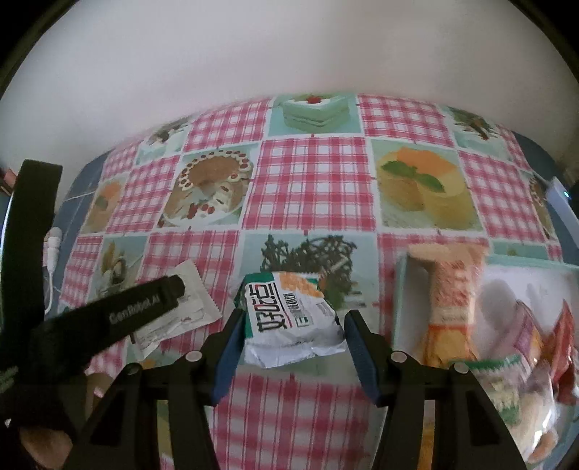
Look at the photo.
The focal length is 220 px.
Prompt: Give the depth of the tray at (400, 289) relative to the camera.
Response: Maybe 13.2 cm.

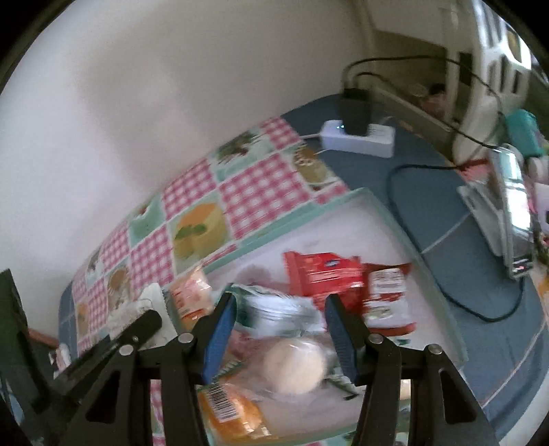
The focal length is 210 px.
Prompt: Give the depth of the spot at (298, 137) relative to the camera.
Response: Maybe 34.3 cm.

